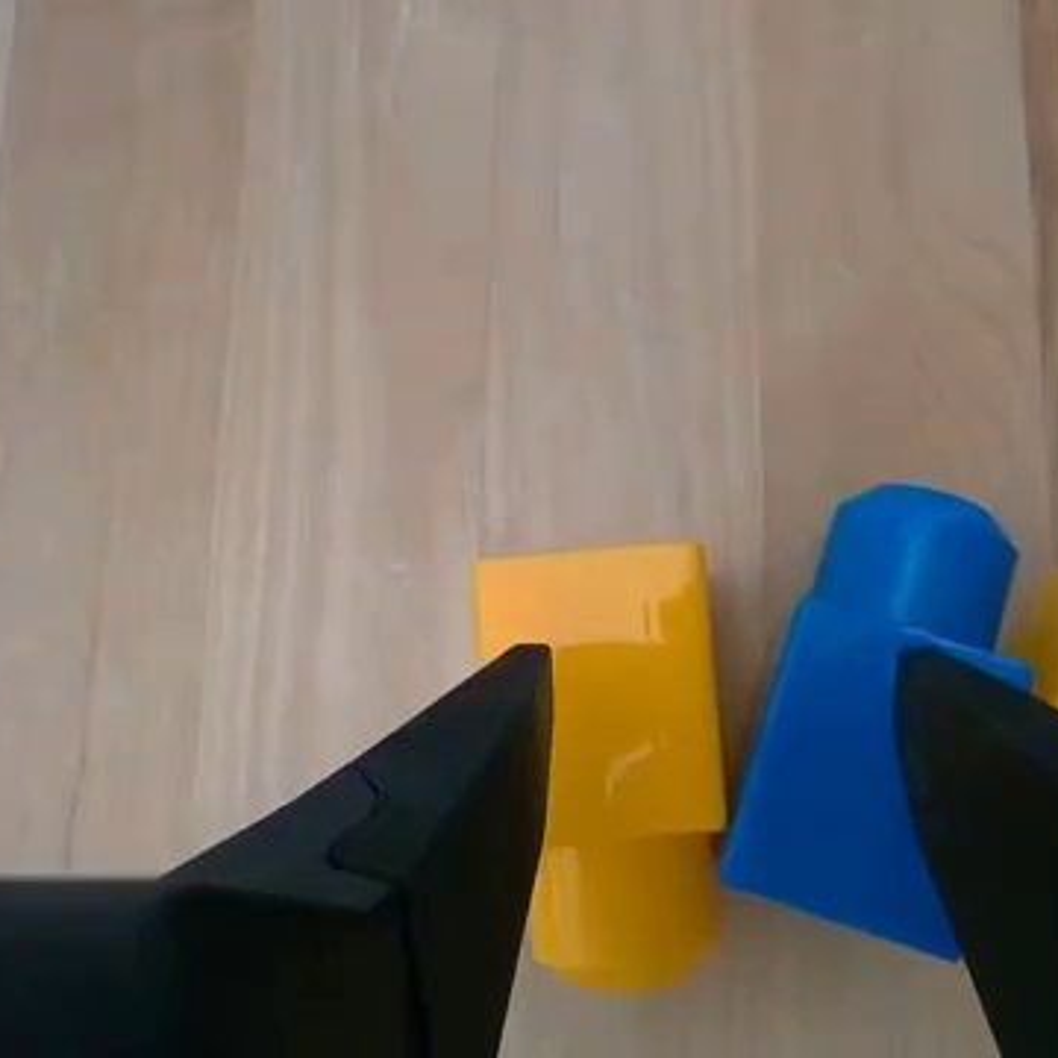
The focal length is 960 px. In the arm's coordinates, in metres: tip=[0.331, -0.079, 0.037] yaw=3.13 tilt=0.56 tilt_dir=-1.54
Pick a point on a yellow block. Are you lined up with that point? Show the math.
Yellow block: at (612, 739)
Spot straight below the gripper: (716, 706)
Gap right in the image ~ -0.013 m
Gap up in the image ~ -0.004 m
Image right, in the arm's axes = (cos(yaw), sin(yaw)) = (cos(3.13), sin(3.13)) = (-1.000, 0.012)
Image up, in the arm's axes = (-sin(yaw), cos(yaw)) = (-0.012, -1.000)
Move = gap right * image right + gap up * image up = -0.013 * (-1.000, 0.012) + (-0.004) * (-0.012, -1.000) = (0.013, 0.004) m
Goal = tip + move = (0.331, -0.079) + (0.013, 0.004) = (0.344, -0.075) m
Length of the move = sqrt(0.013**2 + 0.004**2) = 0.014 m
Lined up (within 0.02 m)? 0.014 < 0.02, so yes
